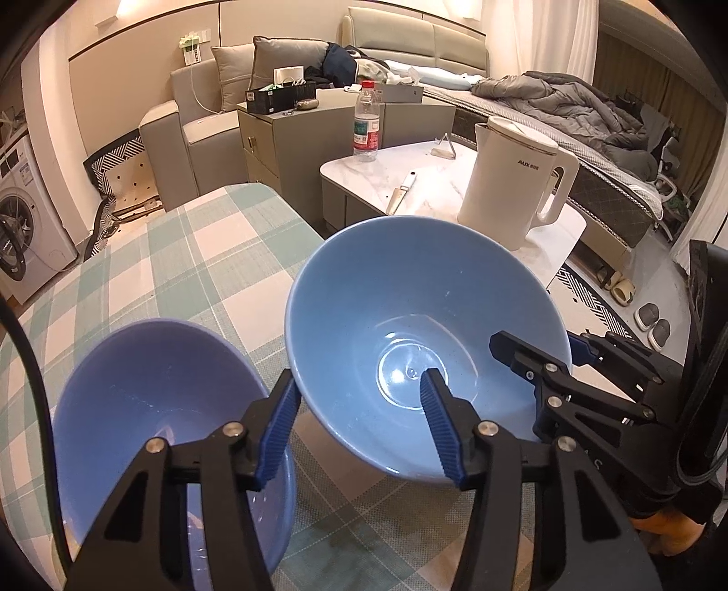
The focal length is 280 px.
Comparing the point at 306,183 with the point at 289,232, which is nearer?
the point at 289,232

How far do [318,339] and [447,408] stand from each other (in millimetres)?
78

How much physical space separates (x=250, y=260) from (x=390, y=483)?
26.4cm

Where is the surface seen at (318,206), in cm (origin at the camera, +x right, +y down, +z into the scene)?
(-13.6, -29.9, 83.1)

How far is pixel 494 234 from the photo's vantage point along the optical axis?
45.3cm

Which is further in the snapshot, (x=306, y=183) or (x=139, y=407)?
(x=306, y=183)

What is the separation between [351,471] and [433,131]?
3.444ft

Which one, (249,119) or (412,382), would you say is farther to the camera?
(249,119)

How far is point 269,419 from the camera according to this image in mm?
83

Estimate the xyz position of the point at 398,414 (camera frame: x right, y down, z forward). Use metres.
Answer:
(0.023, 0.071, 0.164)

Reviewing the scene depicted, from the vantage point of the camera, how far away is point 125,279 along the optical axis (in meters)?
0.273

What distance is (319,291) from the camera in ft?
0.504

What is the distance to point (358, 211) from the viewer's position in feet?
1.915

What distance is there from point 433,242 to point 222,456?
0.173 meters

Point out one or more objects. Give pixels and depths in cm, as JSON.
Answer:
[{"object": "checked tablecloth", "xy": [182, 255], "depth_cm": 30.1}, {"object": "darker blue bowl", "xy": [150, 400], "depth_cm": 14.4}]

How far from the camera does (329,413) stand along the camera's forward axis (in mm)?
112

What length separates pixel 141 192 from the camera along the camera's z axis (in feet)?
4.245

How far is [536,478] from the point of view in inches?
2.38
